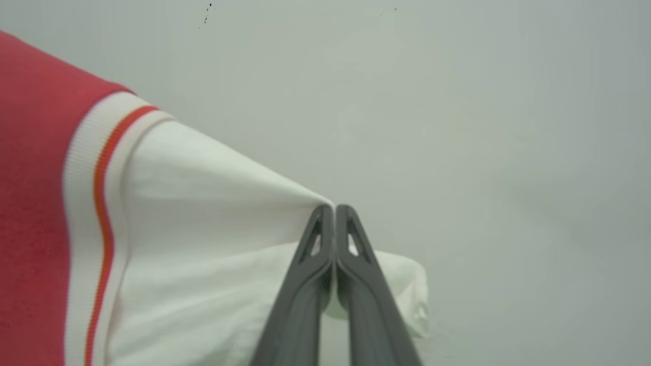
What's the camera depth reading for point [582, 329]? (Unit: centimetres)
60.0
How far is point [373, 63] from where the picture was taken? (Unit: centimetres)
54.1
Depth estimate for point [490, 132], please. (Unit: centimetres)
54.4
What's the camera's distance to point [303, 25]? (Unit: centimetres)
53.9
Taking depth into account, what's the distance between point [303, 25] and point [490, 132]? (Unit: centimetres)
36.7
What depth would a depth sensor at the camera report for point [158, 54]? (Unit: centimetres)
56.9
Distance, point [367, 203] to point [512, 272]? (Unit: centimetres)
31.1
